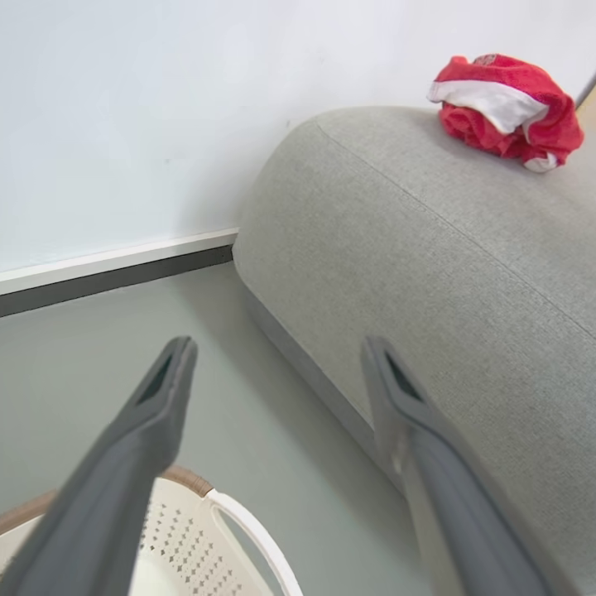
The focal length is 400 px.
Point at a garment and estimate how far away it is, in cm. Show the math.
Pixel: (509, 112)
Endpoints: (436, 79), (582, 137)
Apparent size = sqrt((582 - 436)^2 + (137 - 79)^2) = 157 px
Real size: about 16.0 cm
Depth = focal length * real size / apparent size = 400 * 16.0 / 157 = 40.8 cm
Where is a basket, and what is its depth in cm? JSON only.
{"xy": [192, 559], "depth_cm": 35.6}
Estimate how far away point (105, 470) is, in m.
0.066
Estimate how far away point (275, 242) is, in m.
0.485
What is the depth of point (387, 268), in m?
0.385
